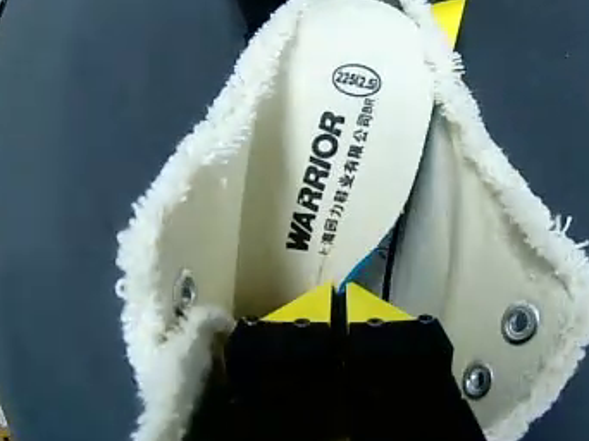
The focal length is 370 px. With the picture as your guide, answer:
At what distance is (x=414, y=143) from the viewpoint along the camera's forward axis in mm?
107

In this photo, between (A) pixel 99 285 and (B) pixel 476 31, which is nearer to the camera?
(B) pixel 476 31

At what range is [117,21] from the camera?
230mm

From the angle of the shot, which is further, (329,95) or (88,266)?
(88,266)

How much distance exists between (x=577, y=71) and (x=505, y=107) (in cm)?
4.8

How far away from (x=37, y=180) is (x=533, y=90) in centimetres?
35.1

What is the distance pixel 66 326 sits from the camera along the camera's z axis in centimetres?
22.9

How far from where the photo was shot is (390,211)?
0.358 ft

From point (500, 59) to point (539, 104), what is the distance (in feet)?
0.097

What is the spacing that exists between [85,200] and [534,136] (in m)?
0.270

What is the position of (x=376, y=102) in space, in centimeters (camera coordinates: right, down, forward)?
(2.6, -3.7, 11.0)

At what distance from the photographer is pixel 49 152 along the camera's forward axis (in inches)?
9.70

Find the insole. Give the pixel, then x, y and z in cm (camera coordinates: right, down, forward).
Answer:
(328, 143), at (1.0, -2.4, 11.2)

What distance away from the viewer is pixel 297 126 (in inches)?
4.38

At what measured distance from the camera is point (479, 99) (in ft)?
0.476

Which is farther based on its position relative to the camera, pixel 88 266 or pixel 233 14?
pixel 88 266

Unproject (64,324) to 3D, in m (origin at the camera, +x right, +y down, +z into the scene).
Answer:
(-0.175, 0.087, 0.230)

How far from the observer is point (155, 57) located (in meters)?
0.210
